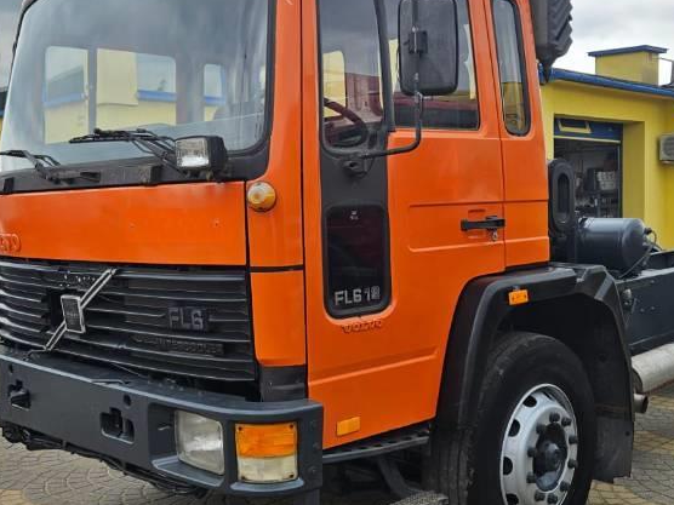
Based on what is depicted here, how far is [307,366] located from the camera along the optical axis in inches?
112

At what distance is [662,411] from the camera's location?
619 centimetres

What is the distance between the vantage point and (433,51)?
116 inches

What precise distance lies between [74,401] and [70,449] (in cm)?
29

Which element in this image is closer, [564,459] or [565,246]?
[564,459]

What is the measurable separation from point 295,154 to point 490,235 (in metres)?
1.08

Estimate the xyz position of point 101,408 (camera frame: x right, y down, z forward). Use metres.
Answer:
(-0.83, 0.56, 3.12)

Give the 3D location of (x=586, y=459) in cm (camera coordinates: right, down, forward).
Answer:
(113, 95, 380)

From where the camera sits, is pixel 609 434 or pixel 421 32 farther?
pixel 609 434

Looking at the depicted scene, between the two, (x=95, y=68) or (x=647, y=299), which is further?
(x=647, y=299)

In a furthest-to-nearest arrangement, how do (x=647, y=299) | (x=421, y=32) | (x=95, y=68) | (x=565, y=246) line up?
1. (x=647, y=299)
2. (x=565, y=246)
3. (x=95, y=68)
4. (x=421, y=32)

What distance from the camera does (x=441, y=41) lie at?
297 centimetres

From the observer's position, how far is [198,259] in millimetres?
2904

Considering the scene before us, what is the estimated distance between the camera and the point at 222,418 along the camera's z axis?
8.91 ft

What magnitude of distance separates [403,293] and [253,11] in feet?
3.68

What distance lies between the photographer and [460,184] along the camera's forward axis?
3.39 m

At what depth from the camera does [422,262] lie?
3228 millimetres

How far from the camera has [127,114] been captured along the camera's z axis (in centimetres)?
332

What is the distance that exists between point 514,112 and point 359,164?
3.42ft

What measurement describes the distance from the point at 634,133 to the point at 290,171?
1555 cm

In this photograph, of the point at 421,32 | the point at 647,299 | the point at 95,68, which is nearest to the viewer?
the point at 421,32

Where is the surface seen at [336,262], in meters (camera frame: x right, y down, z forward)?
(0.00, 0.03, 2.96)

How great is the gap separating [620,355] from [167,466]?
2232 millimetres
